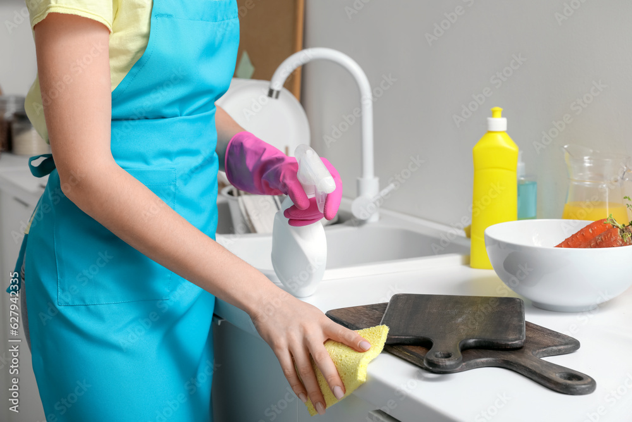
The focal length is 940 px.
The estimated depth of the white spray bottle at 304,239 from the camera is 1.3 metres.
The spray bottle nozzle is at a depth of 1.2 metres.
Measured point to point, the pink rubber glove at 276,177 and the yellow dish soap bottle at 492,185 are 0.4 metres apart.
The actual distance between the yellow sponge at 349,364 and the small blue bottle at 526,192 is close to 0.6 metres.
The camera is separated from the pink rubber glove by 1.3 metres.
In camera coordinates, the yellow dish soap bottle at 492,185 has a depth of 1.5 metres.
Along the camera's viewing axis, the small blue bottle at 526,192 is 1.6 metres out.
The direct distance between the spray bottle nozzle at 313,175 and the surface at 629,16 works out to 0.6 metres.
